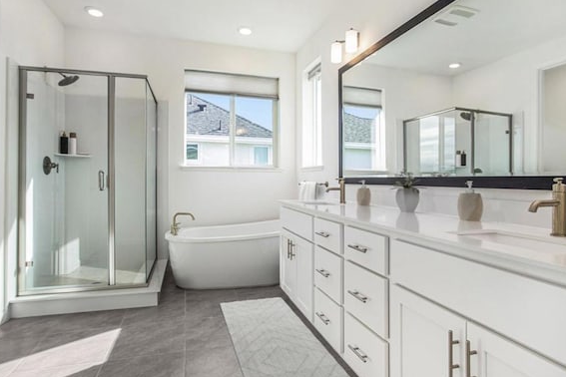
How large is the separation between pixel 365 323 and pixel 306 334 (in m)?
0.78

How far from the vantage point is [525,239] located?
112cm

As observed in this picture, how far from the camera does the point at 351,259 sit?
156 centimetres

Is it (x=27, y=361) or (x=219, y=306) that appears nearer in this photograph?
(x=27, y=361)

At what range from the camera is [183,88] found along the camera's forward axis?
3.72 m

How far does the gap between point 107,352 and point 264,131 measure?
9.43 ft

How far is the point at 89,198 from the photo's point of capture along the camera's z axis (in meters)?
2.91

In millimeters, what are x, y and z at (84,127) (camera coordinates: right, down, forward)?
(-1784, -556, 2919)

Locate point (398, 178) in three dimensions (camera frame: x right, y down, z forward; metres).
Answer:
(0.74, -0.07, 2.03)

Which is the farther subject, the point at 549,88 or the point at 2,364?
the point at 2,364

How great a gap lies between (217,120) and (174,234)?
60.7 inches

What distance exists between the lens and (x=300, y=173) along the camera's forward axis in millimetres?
3906

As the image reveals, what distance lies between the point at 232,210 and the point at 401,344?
292cm

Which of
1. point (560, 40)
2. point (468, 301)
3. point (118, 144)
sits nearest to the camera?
point (468, 301)

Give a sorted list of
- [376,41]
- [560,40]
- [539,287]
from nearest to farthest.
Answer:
[539,287] < [560,40] < [376,41]

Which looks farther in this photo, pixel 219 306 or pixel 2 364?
pixel 219 306

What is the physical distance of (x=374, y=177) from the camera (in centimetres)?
232

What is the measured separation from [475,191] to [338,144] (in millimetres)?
1481

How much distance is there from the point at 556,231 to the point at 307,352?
139cm

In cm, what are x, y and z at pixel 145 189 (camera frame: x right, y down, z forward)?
(-131, 1, 310)

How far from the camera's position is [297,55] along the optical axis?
3979 mm

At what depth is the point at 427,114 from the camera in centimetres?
179

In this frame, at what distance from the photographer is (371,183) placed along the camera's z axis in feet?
7.75
